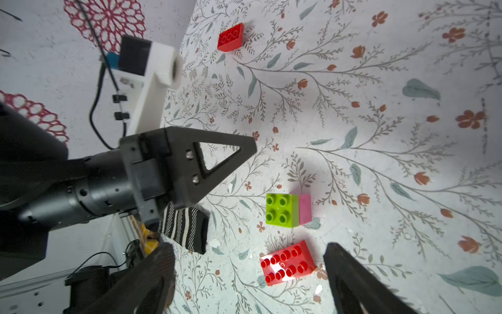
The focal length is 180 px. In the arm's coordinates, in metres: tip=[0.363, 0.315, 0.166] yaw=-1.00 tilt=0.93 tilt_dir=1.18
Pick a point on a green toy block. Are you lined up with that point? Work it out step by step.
Green toy block: pixel (283, 204)
Where the gripper would land if it went straight down: (327, 226)
Gap right in the image ≈ -0.026 m
Gap up in the image ≈ 0.024 m
Image right, in the arm's axes = (cos(yaw), sin(yaw)) = (cos(-1.00), sin(-1.00)) = (0.540, -0.841)
Image up, in the arm's axes = (-sin(yaw), cos(yaw)) = (0.841, 0.540)
Move = gap right × image right + gap up × image up = -0.026 × (0.540, -0.841) + 0.024 × (0.841, 0.540) = (0.006, 0.035) m
Goal = tip + move = (0.363, 0.315) + (0.006, 0.035) = (0.369, 0.350) m
Length of the move = √(0.006² + 0.035²) = 0.036 m
Lined up (within 0.02 m)? 0.036 ≥ 0.02, so no
